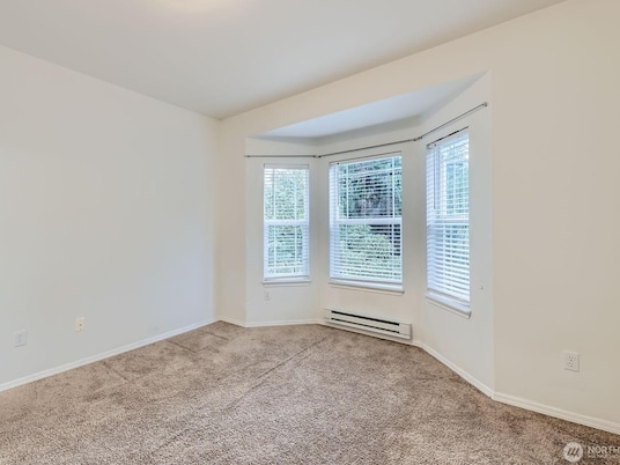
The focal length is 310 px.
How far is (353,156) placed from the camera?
3.60m

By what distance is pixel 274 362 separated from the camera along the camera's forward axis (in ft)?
9.08

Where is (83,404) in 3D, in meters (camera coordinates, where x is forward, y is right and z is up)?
(2.04, -1.56, -1.18)

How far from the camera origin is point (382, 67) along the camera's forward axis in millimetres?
2660

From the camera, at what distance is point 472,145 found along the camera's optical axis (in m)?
2.44

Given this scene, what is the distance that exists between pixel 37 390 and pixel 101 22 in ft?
8.78

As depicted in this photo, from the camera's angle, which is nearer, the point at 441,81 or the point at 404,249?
the point at 441,81

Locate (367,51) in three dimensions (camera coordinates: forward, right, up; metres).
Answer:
(2.44, 0.44, 1.43)

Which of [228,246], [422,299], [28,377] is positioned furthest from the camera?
[228,246]

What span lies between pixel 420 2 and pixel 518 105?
92cm

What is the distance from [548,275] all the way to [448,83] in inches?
59.5

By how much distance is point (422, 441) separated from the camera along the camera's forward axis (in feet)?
5.89

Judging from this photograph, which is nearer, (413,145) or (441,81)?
(441,81)

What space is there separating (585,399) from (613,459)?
1.10ft

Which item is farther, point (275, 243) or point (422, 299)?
point (275, 243)

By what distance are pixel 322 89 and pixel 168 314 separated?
2900 mm

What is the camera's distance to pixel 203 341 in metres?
3.22

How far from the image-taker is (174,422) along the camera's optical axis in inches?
74.2

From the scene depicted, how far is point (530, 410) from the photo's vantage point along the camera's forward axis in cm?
212

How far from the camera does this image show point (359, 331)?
11.6ft

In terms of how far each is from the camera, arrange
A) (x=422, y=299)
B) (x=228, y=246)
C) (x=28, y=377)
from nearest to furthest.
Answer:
(x=28, y=377) < (x=422, y=299) < (x=228, y=246)

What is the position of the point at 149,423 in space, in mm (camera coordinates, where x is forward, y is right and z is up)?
(1864, -997, -1184)

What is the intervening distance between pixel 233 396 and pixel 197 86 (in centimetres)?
278
